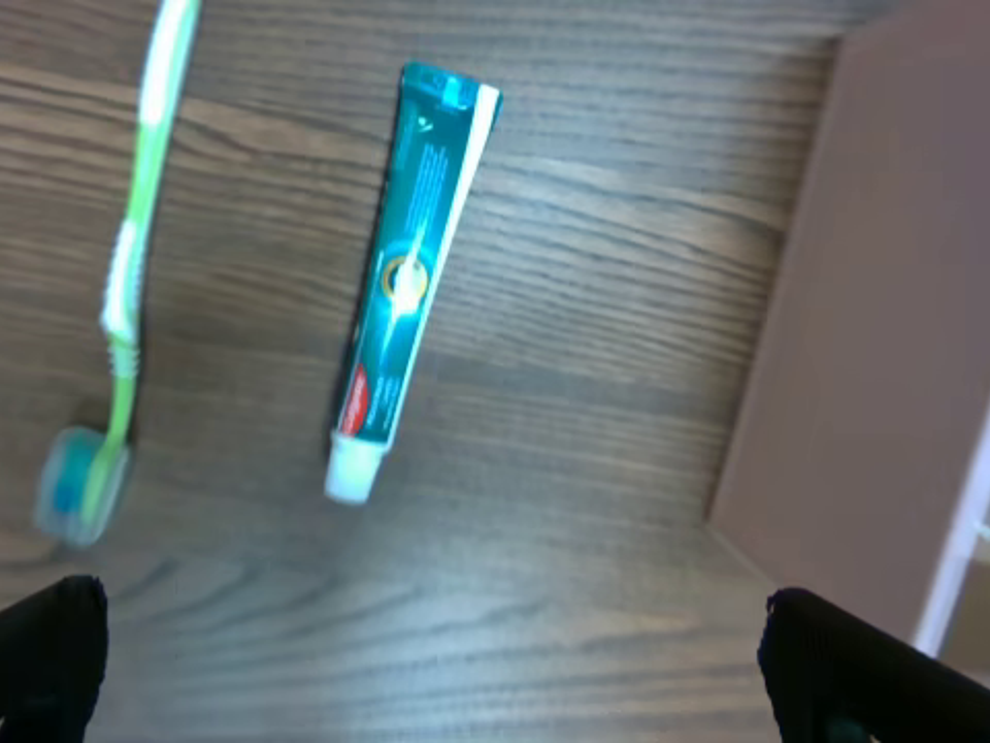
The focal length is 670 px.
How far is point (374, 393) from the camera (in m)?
0.221
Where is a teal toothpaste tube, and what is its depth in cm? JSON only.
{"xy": [448, 102], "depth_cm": 21.6}
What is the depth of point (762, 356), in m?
0.241
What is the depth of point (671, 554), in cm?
26.3
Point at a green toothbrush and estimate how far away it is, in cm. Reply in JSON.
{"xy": [87, 465], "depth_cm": 22.7}
